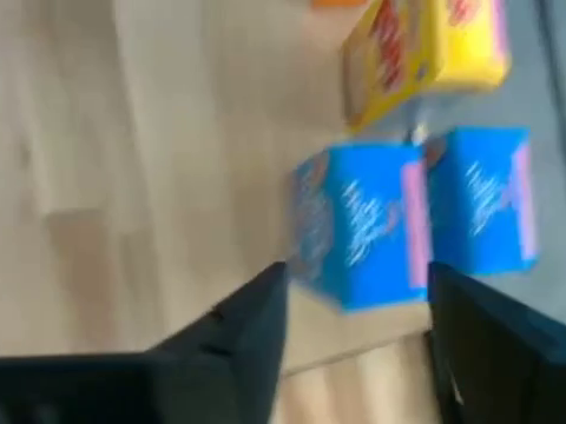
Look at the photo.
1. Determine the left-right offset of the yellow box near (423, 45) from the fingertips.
1.4 in right
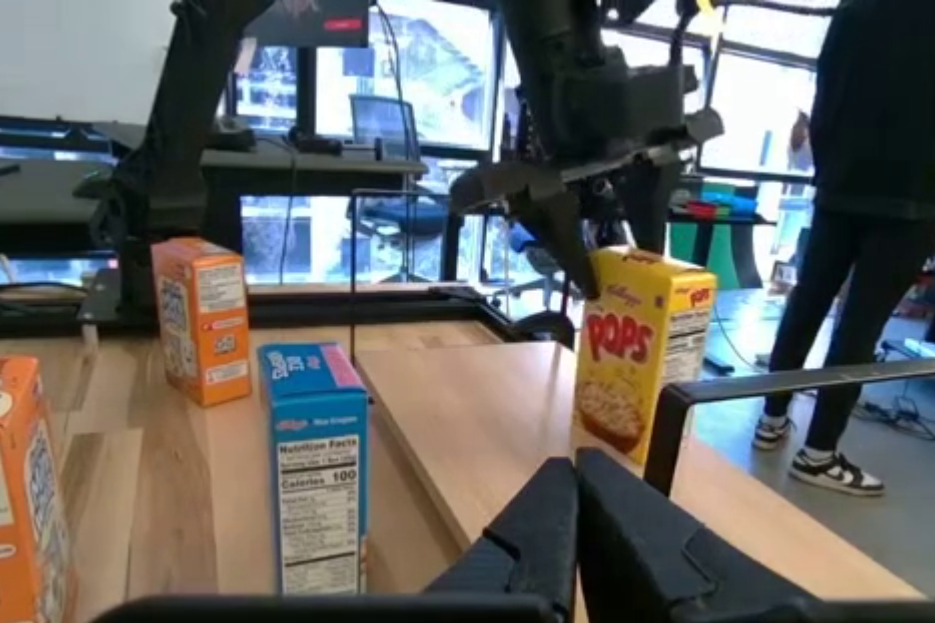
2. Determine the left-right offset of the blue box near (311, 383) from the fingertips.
4.1 in left
